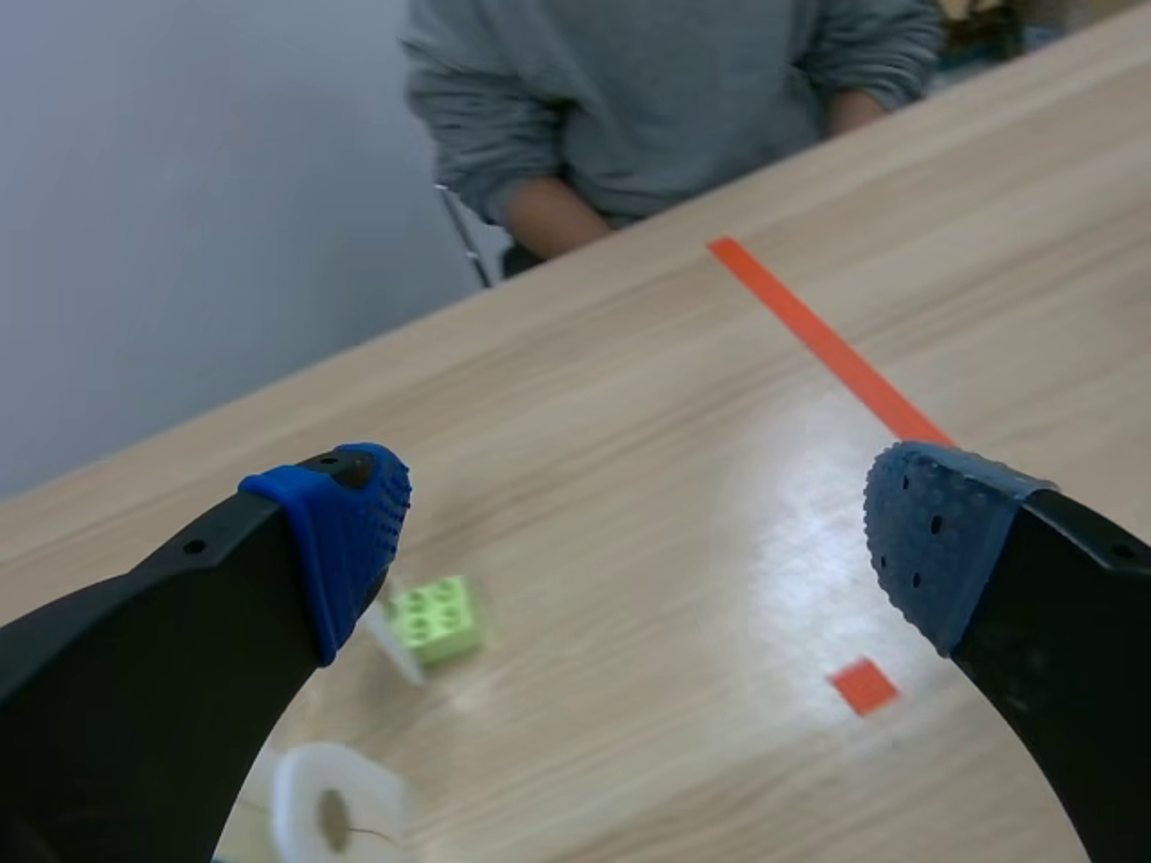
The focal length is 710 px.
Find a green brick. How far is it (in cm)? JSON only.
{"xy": [434, 615], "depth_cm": 34.6}
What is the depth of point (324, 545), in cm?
9.9
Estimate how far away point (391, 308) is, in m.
1.01
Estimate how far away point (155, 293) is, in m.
0.83
